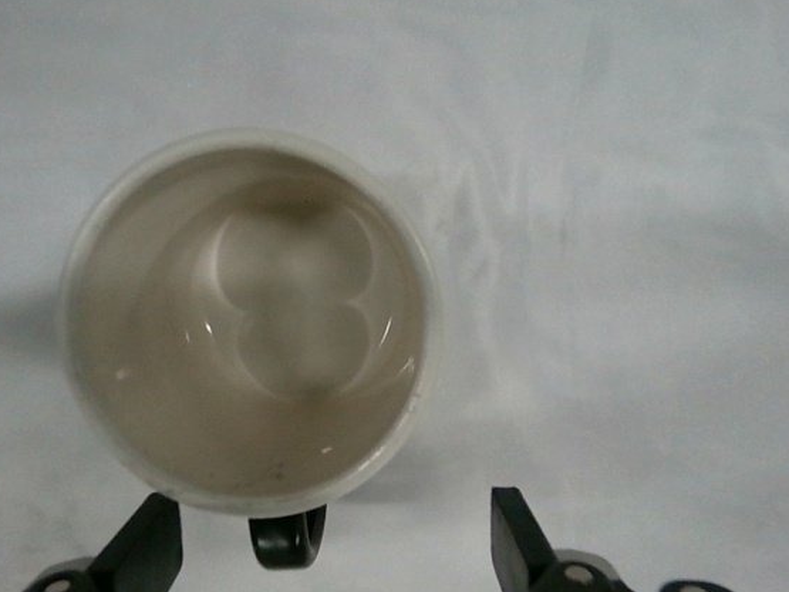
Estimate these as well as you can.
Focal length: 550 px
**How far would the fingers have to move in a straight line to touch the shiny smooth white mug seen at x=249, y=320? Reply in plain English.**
The gap is 0.072 m.

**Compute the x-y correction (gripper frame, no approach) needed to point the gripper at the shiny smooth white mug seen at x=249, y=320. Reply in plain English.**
The gripper should go 0.034 m to the left and 0.048 m up.

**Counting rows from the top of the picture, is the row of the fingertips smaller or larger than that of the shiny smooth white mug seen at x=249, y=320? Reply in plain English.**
The row number is larger for the fingertips.

